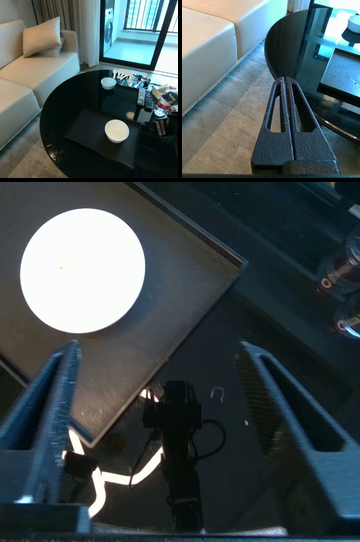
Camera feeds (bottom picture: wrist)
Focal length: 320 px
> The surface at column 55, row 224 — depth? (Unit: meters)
0.306 m from the camera.
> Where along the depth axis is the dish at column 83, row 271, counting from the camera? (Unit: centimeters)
Approximately 31.3 cm.
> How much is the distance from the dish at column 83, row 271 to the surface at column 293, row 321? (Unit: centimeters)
That's roughly 22.6 cm.
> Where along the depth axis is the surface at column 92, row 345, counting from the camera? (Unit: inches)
About 13.5 in from the camera.
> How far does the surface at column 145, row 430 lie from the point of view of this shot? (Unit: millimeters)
It's 342 mm away.
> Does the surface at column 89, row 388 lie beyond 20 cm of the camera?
yes
